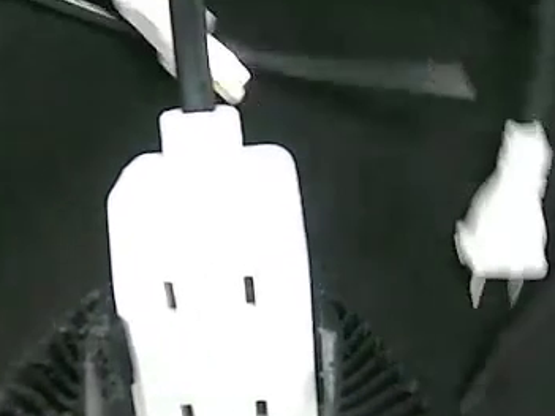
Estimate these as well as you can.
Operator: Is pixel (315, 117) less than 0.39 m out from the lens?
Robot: yes
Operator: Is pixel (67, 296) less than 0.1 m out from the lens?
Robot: no
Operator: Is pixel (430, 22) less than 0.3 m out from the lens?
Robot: yes
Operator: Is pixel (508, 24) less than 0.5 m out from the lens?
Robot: yes
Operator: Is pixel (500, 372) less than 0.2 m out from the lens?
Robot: no
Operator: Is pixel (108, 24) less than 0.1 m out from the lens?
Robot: no
